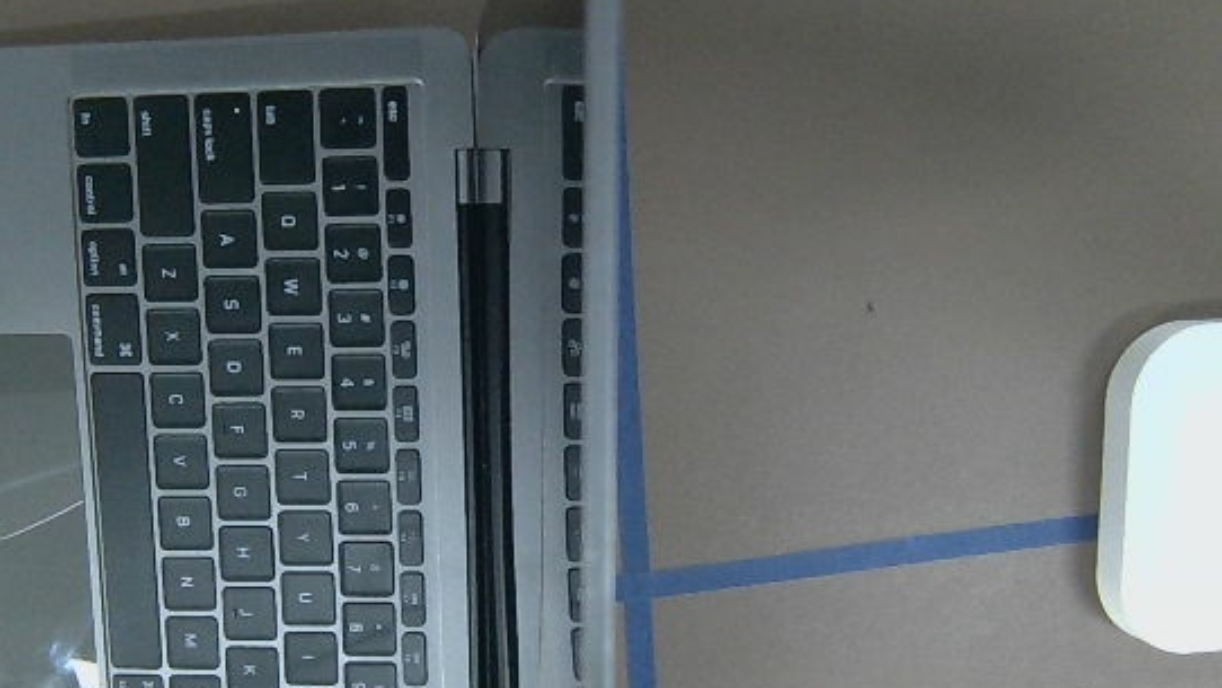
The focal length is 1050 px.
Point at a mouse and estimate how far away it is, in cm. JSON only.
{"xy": [1159, 517], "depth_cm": 37.0}
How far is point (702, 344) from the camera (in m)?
0.36
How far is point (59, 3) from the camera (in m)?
0.33
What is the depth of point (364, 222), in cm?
32.4
